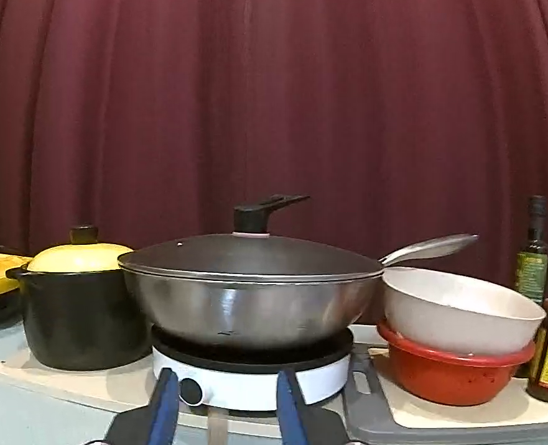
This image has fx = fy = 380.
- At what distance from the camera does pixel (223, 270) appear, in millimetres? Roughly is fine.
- It's 344 mm away.
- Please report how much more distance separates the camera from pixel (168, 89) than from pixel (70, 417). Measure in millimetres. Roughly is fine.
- Around 498 mm deeper.
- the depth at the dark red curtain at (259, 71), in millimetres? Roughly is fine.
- Close to 804 mm.
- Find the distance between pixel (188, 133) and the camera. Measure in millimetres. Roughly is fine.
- Roughly 868 mm.
